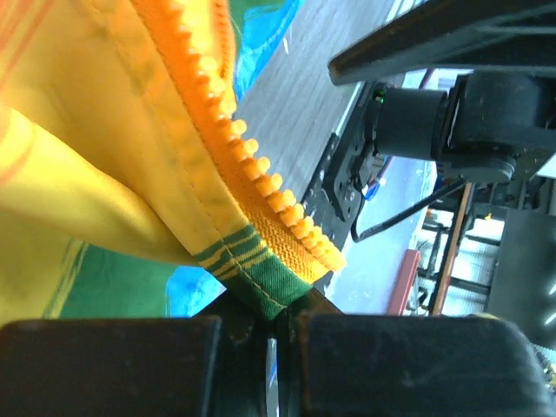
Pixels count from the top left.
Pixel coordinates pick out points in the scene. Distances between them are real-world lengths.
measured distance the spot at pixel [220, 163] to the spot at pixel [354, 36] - 25.9cm
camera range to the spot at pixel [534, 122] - 26.3cm
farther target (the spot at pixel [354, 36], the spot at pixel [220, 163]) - the spot at pixel [354, 36]
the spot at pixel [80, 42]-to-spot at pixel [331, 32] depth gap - 16.9cm
